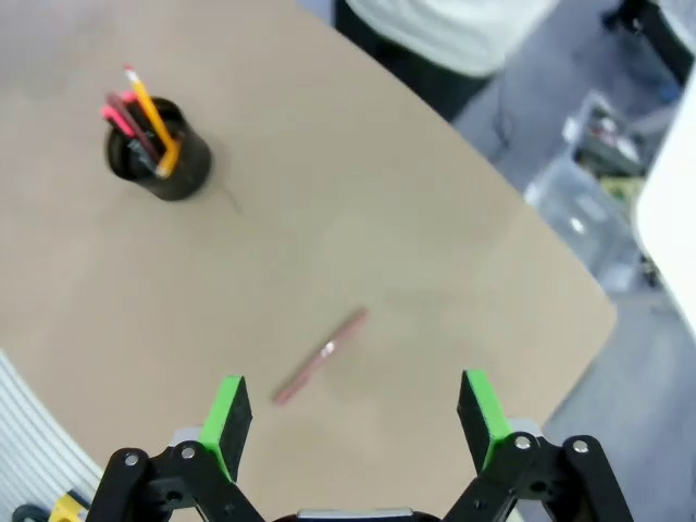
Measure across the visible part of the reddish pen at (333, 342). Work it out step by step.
Real size ≈ 14.0 cm
Opposite edges: (275, 404), (366, 309)
Size in pixels = √((366 - 275)² + (404 - 309)²) = 132 px
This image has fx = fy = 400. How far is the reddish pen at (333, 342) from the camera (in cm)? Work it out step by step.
Depth = focal length × real size / size in pixels = 400 × 14.0 / 132 = 42.4 cm
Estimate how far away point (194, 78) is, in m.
0.407
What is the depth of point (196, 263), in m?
0.402
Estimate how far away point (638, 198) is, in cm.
45.2
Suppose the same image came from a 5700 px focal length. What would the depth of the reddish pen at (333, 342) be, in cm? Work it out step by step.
Depth = focal length × real size / size in pixels = 5700 × 14.0 / 132 = 604.5 cm
